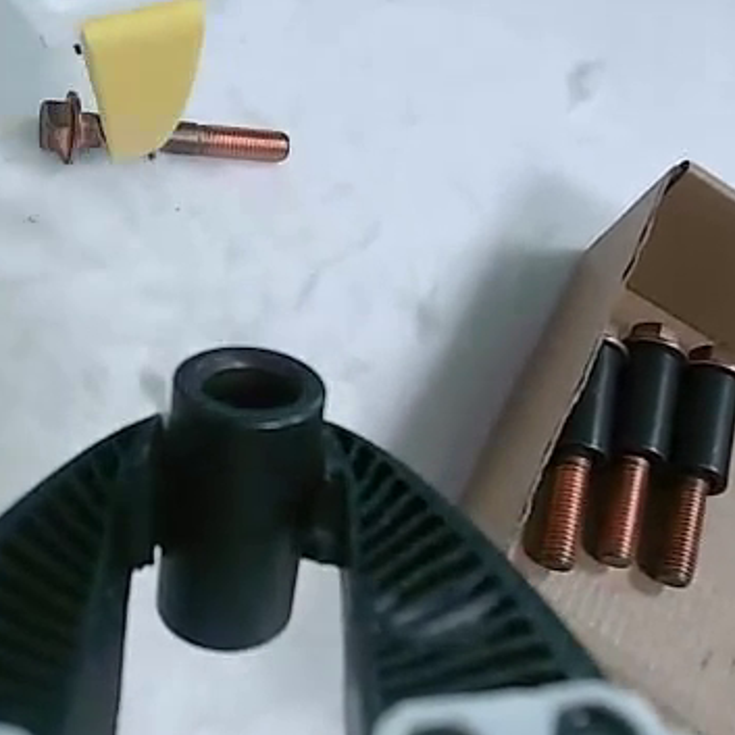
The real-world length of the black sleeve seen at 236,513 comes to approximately 43 millimetres.
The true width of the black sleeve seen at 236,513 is 22 millimetres.
